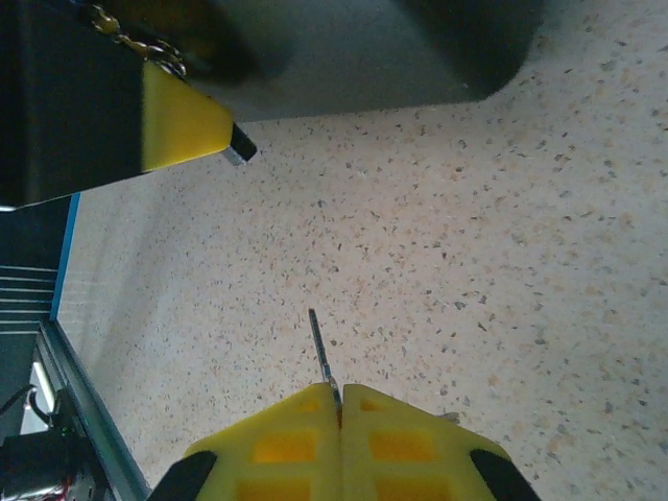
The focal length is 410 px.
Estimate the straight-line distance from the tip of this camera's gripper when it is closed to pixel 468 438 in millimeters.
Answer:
34

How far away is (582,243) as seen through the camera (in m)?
0.13

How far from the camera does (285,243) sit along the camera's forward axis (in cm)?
24.2

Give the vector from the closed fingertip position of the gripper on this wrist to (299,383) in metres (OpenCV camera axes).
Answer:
(-0.021, 0.035, 0.128)

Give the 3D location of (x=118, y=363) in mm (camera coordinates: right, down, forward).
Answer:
(-221, 111, 413)

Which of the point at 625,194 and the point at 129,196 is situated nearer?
the point at 625,194

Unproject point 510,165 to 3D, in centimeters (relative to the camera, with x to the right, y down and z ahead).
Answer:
(6.5, -3.3, 15.2)

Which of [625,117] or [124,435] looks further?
[124,435]

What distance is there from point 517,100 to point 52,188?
16.3cm

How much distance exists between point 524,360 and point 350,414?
91 mm

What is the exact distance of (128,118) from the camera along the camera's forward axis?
12.8 cm

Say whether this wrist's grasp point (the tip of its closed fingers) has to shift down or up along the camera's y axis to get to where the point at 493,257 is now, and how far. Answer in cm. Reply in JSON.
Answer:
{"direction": "up", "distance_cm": 3.4}

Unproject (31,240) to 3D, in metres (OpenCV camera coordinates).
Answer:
(-0.496, -0.023, 0.660)

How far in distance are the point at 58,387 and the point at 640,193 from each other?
679 millimetres

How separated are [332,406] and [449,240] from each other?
10.5cm

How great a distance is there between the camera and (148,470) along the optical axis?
0.34 meters

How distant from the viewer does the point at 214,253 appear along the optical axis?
300mm

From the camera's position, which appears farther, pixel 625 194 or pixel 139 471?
pixel 139 471

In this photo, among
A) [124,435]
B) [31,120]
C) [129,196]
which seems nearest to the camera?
[31,120]

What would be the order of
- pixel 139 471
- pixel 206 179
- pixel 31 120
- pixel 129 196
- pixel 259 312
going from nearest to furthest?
pixel 31 120
pixel 259 312
pixel 206 179
pixel 139 471
pixel 129 196

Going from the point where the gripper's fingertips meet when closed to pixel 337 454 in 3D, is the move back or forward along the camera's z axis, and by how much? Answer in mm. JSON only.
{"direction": "back", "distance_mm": 31}

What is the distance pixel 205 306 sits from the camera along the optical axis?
300mm

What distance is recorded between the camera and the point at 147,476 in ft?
1.11

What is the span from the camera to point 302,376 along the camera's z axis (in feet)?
0.72

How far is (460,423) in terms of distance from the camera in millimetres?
154

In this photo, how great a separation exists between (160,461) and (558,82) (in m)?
0.36

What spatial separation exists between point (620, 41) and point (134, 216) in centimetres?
42.6
